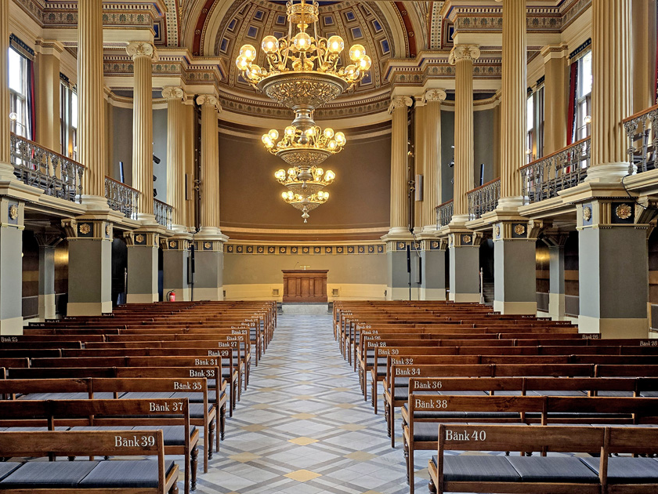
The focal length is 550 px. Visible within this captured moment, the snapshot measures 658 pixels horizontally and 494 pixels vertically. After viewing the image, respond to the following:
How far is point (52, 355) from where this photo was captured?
5891 mm

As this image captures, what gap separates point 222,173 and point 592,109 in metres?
19.5

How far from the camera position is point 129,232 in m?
14.6

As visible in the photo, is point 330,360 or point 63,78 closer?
point 330,360

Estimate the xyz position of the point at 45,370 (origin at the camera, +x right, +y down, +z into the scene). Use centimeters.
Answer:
(-247, 107, 476)

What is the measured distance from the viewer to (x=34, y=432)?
8.71 feet

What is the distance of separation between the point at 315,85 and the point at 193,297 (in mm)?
11200

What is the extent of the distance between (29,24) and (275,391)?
13.3 metres

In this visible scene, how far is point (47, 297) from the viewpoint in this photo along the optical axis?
48.4 ft

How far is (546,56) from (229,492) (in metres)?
16.5

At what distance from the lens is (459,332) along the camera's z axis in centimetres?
803

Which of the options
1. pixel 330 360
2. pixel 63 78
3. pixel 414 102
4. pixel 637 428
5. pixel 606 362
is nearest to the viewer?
pixel 637 428

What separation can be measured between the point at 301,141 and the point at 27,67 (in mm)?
8367

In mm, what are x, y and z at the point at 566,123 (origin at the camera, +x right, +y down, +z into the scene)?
(7033, -3652, 16478)

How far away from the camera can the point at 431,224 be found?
790 inches

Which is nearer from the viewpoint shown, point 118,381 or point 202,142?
point 118,381

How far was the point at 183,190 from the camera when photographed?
19936 millimetres

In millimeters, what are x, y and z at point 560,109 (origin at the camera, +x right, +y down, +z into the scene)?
(6887, -4093, 16569)

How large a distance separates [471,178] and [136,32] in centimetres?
1026

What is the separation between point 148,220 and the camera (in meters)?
15.1

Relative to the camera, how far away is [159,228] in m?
15.6

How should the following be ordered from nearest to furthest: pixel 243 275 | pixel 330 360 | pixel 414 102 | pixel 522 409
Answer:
1. pixel 522 409
2. pixel 330 360
3. pixel 414 102
4. pixel 243 275

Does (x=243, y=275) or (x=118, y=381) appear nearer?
(x=118, y=381)
